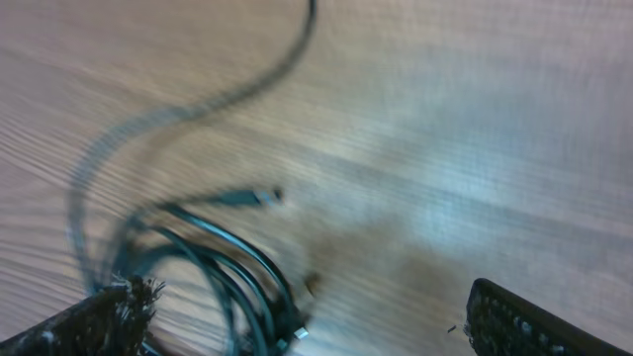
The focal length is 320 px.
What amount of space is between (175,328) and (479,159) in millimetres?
221

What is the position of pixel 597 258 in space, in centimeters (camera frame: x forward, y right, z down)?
(16.3, 14.6, 4.2)

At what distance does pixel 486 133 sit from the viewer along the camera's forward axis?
0.181 m

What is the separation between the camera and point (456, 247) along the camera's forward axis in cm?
17.9

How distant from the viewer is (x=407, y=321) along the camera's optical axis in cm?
18.2

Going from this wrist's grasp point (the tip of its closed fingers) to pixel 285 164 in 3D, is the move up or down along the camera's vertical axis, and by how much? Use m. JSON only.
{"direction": "up", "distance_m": 0.043}

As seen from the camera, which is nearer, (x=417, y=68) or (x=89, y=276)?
(x=417, y=68)

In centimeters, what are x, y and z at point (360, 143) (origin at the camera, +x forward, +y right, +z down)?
(19.7, 2.9, -2.0)

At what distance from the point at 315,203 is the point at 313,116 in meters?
0.056

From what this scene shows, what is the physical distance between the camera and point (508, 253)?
17.3 cm

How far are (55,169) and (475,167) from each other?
30.5cm

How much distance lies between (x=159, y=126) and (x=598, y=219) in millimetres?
275

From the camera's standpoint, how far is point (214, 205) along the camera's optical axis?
8.54 inches

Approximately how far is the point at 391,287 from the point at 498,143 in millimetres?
102

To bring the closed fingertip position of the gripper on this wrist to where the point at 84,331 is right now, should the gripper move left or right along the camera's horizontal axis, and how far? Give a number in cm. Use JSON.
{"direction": "left", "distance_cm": 4.8}

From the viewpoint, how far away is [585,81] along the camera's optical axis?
17.2 cm

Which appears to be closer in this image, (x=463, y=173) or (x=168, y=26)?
(x=463, y=173)

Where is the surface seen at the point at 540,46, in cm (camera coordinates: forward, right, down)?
(17.9, 12.8, -7.3)

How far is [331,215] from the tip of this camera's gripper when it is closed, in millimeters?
104

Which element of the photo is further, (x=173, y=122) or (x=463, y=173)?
(x=173, y=122)

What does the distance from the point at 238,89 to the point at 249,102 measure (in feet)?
0.042

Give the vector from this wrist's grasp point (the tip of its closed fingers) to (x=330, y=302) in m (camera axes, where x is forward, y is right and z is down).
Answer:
(0.098, 0.011, 0.041)

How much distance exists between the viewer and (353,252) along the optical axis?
192 millimetres

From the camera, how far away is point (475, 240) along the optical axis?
0.177 metres

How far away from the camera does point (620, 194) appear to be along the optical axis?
0.536 feet
